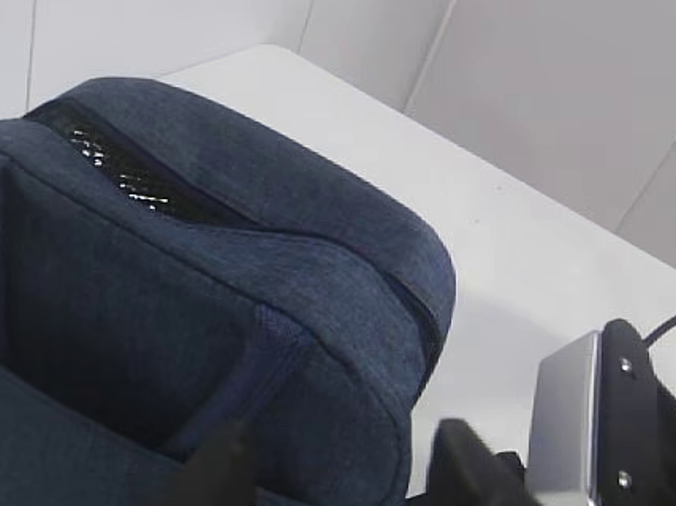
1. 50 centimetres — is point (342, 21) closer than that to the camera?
no
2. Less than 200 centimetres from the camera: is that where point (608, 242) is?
yes
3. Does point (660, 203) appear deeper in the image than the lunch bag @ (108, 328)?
yes
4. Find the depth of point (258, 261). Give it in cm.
~25.4 centimetres
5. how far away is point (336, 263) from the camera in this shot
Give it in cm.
~26.3 centimetres
